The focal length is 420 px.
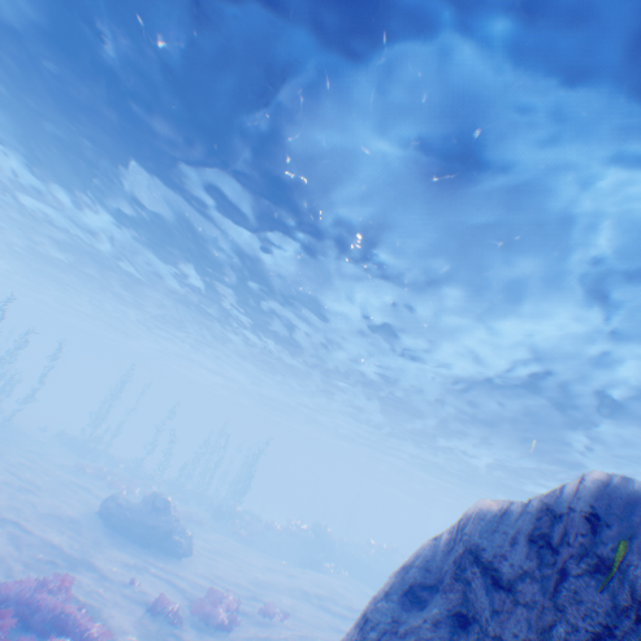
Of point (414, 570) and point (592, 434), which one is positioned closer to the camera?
point (414, 570)

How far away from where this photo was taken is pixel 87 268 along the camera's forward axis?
3128 cm

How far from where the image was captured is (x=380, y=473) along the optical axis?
6928 centimetres

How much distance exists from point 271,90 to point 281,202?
3924 mm

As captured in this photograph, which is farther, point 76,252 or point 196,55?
point 76,252

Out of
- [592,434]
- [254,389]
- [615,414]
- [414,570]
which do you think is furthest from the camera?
[254,389]

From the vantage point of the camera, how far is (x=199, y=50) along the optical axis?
29.9 ft

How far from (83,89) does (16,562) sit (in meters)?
14.4

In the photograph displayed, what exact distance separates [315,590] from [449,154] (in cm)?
2384

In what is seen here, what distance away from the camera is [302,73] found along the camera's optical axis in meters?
8.55

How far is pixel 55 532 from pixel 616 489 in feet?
63.3

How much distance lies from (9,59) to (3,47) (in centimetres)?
39

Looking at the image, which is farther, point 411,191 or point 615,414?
point 615,414

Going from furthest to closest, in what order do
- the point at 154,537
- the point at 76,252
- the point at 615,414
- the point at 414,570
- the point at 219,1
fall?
the point at 76,252, the point at 154,537, the point at 615,414, the point at 219,1, the point at 414,570

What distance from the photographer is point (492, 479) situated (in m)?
35.3

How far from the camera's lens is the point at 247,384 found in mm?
46826

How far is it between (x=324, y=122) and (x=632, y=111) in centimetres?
572

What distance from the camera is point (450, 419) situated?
83.4 ft

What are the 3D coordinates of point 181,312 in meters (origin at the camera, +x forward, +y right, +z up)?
(30.86, -10.41, 0.60)

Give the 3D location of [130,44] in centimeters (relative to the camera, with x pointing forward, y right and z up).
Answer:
(981, -455, 659)

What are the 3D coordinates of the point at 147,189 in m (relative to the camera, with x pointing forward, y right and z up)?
(15.90, -6.69, 5.08)

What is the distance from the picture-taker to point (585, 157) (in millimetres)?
7642

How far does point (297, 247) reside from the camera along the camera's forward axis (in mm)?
14981
